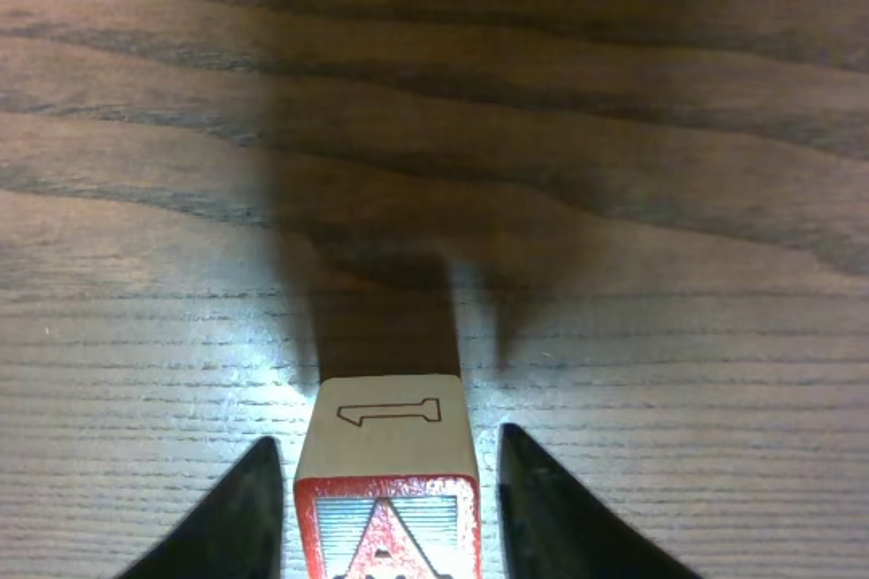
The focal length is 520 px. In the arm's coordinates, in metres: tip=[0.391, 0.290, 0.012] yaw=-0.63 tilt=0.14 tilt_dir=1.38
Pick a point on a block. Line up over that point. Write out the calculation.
Block: pixel (388, 476)
Spot straight below the gripper: (376, 478)
Offset right in the picture ≈ 0.002 m
Offset up in the picture ≈ 0.009 m
Picture right, in the arm's axes = (cos(yaw), sin(yaw)) = (cos(-0.63), sin(-0.63)) = (0.808, -0.589)
Picture up, in the arm's axes = (-sin(yaw), cos(yaw)) = (0.589, 0.808)
Move = offset right × picture right + offset up × picture up = 0.002 × (0.808, -0.589) + 0.009 × (0.589, 0.808) = (0.007, 0.006) m
Target = tip + move = (0.391, 0.290) + (0.007, 0.006) = (0.398, 0.296) m
Length of the move = √(0.007² + 0.006²) = 0.009 m
Lined up to begin with (within 0.02 m)? 0.009 < 0.02, so yes
